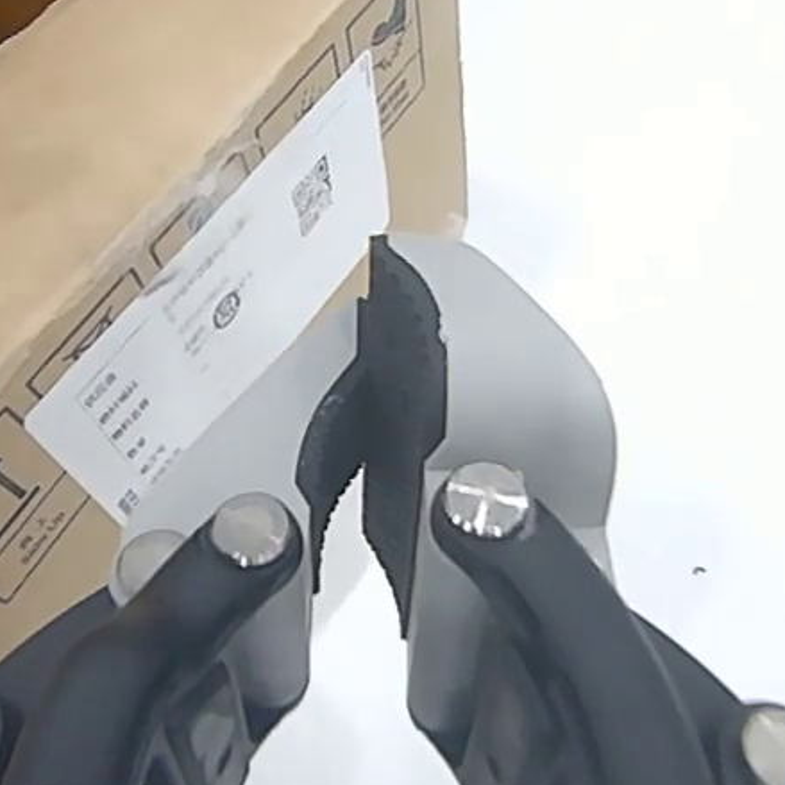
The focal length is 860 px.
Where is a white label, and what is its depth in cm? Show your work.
Pixel: (240, 294)
Opposite edges: (70, 472), (380, 140)
Apparent span = √((380 − 70)² + (472 − 140)²) = 454 px
Actual span ≈ 12.3 cm
Distance = focal length × actual span / apparent span = 860 × 12.3 / 454 = 23.3 cm
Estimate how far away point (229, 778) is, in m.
0.082
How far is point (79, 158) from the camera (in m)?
0.199
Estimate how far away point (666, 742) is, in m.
0.065
